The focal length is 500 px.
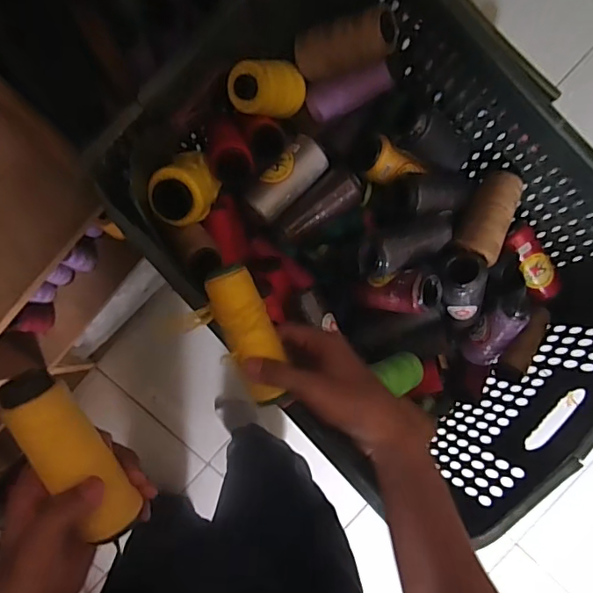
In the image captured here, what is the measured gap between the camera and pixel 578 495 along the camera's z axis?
4.402 feet

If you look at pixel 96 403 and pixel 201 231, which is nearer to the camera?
pixel 201 231

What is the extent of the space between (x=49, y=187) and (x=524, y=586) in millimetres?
1677

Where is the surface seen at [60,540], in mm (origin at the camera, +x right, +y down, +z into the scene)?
(-138, 144, 272)

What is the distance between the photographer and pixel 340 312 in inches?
24.79

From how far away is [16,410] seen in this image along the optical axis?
27.3 centimetres

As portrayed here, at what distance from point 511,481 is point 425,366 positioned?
17.0cm

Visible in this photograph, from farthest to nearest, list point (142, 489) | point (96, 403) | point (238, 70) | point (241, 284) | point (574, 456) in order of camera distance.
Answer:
point (96, 403)
point (238, 70)
point (574, 456)
point (241, 284)
point (142, 489)

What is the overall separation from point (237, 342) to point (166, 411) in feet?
3.161

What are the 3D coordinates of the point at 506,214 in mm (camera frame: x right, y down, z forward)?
(245, -88, 596)

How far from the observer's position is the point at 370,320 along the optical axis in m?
0.618

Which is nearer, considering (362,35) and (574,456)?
(574,456)

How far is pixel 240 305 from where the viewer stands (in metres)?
0.368

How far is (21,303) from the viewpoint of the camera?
24.41 inches

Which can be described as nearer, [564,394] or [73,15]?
[73,15]

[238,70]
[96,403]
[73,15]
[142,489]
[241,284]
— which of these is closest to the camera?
[142,489]

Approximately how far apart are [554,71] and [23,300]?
138.4 cm

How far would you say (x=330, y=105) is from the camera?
62.5 centimetres

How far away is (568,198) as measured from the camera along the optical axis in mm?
584

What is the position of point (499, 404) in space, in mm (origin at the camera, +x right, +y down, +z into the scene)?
(266, 147, 633)

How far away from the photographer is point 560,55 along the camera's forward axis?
54.02 inches

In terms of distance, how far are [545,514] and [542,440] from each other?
1.113 meters

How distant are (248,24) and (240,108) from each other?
0.078 meters
